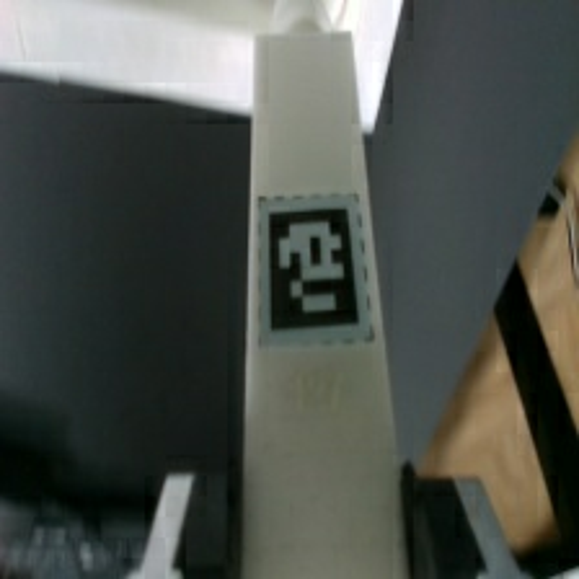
**Question:** Could you work out the distance between the surface at column 215, row 239 and the surface at column 135, row 445?
**Answer:** 7.3 in

**Question:** i need the depth for the surface at column 445, row 158
**Answer:** 11.4 in

**Question:** Distance from the surface at column 528, row 541 to the surface at column 21, row 158?
**Answer:** 99.8 in

**Question:** If I'm looking through this camera, how far away is the surface at column 34, row 262?
**Answer:** 11.9 in

**Question:** What's the straight distance from the surface at column 445, row 158 over to the surface at column 34, row 262?
**Answer:** 11.8 in

**Question:** Of the surface at column 21, row 158 and the surface at column 528, row 541, which one is farther from the camera?
**Answer:** The surface at column 528, row 541

